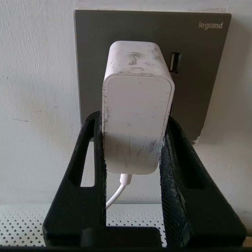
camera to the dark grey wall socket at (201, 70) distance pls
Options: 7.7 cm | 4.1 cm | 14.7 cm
14.7 cm
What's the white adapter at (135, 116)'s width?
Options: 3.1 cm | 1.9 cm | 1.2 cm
3.1 cm
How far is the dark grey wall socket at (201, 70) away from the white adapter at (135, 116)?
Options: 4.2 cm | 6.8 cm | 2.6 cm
6.8 cm
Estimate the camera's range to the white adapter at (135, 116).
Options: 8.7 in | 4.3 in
4.3 in
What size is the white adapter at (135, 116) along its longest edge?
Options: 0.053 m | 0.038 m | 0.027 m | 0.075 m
0.075 m
